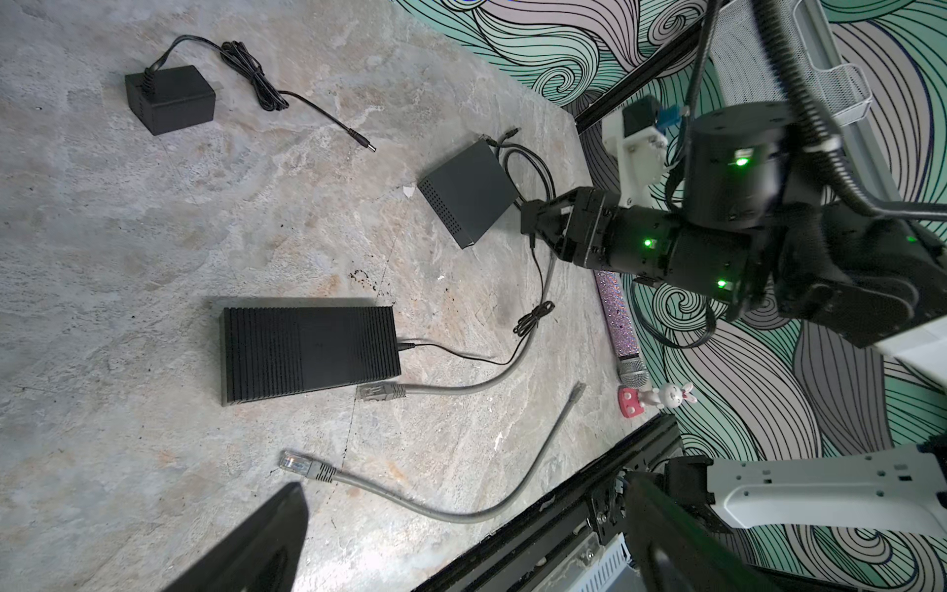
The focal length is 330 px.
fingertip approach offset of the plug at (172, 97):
0.24 metres
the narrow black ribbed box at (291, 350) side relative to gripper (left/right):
left
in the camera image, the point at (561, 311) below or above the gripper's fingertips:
above
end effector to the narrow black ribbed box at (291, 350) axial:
0.17 metres
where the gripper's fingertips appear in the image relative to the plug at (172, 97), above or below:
below
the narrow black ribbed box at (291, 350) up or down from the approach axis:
down
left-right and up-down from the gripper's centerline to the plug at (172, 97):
0.22 metres left, 0.11 metres up
